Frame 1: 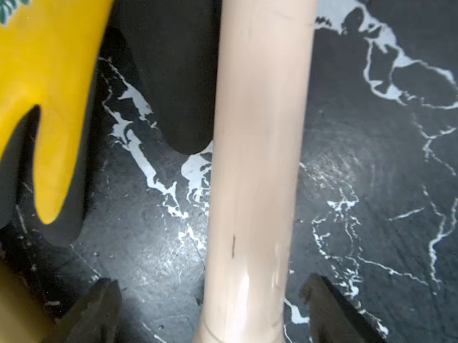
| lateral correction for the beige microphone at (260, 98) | right |
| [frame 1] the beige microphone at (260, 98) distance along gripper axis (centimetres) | 2.2 |
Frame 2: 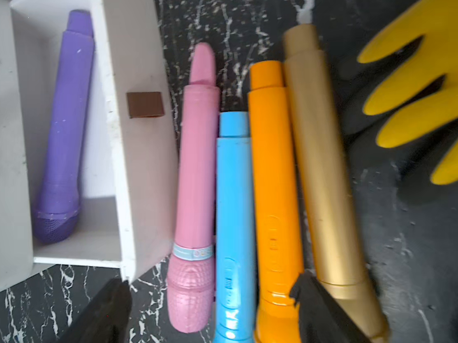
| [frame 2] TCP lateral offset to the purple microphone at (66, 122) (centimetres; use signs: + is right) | -16.0 |
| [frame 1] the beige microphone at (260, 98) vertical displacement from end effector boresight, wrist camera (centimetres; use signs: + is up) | +5.8 |
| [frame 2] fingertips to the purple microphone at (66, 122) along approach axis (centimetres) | 20.8 |
